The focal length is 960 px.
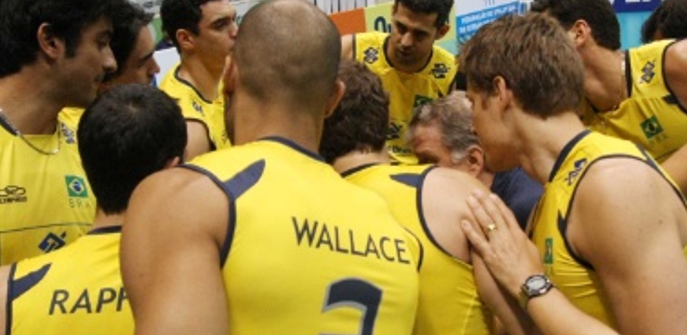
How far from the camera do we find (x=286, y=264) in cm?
188

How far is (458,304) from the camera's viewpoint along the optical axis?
246 centimetres

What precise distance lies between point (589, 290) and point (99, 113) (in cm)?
128

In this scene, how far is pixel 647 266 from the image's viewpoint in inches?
84.2

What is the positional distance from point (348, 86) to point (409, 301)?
751mm

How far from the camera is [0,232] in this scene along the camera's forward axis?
2.82 m

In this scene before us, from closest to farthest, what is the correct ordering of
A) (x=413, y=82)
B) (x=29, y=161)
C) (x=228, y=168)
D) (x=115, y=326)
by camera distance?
1. (x=228, y=168)
2. (x=115, y=326)
3. (x=29, y=161)
4. (x=413, y=82)

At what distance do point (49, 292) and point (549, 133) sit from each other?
4.19 ft

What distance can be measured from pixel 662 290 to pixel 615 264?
12 cm

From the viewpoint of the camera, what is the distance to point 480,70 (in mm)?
2547

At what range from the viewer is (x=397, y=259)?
2073mm

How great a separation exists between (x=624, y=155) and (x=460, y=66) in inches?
24.7

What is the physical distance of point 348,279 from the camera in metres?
1.98

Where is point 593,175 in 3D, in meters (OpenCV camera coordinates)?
(0.59, 0.02, 2.23)

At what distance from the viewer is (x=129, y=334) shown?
2245mm

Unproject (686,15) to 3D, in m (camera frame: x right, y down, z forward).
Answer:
(1.83, -0.81, 5.01)

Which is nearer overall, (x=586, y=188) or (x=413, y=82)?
(x=586, y=188)

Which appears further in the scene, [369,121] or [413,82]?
[413,82]

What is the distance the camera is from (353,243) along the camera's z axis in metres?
1.99

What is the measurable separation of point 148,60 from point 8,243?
1.98 m

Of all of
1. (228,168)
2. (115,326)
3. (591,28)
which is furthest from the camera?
(591,28)

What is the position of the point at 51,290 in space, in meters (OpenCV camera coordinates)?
(-0.67, 0.28, 2.27)

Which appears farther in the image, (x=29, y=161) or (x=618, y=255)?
(x=29, y=161)
